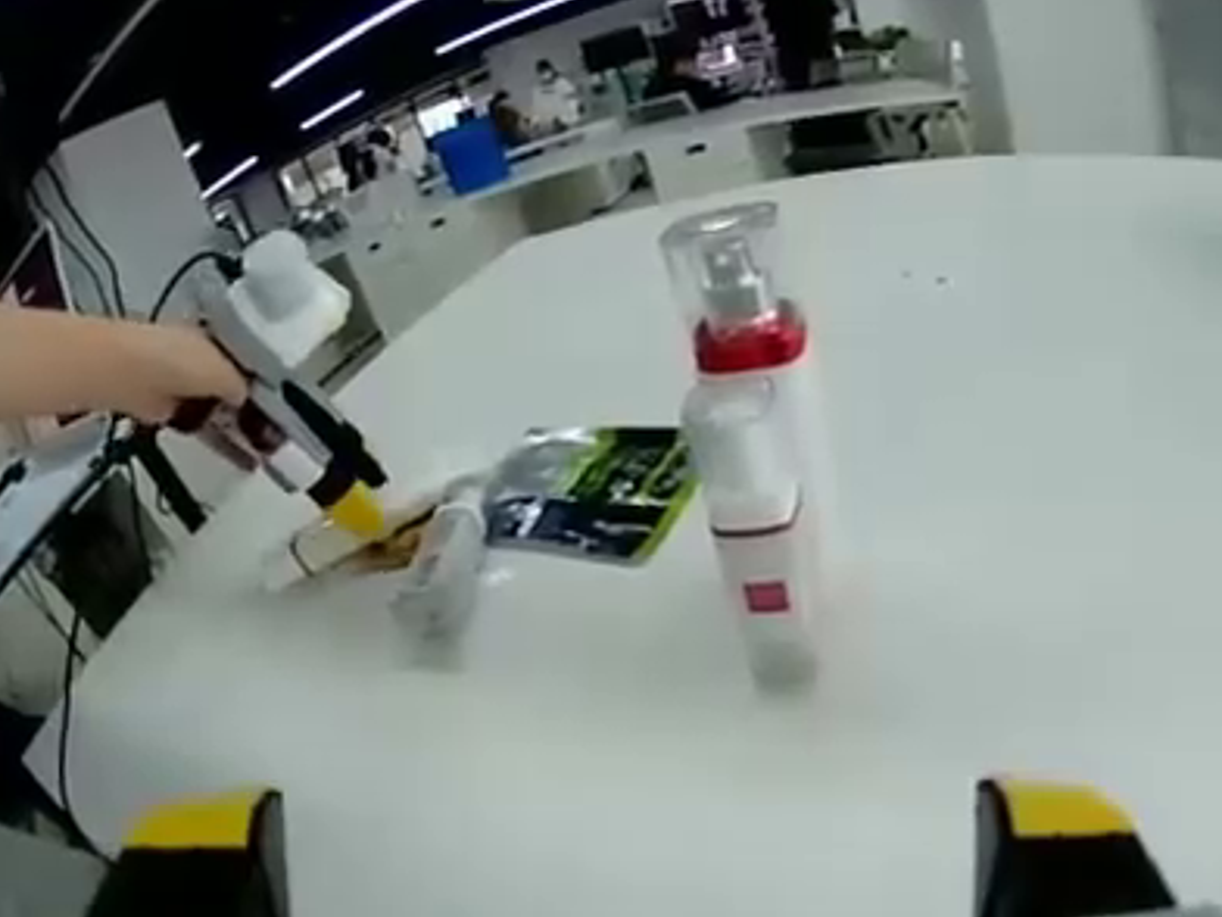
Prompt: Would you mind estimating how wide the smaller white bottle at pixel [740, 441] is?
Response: 32 mm.

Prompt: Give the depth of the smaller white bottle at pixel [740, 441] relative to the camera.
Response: 193 mm.

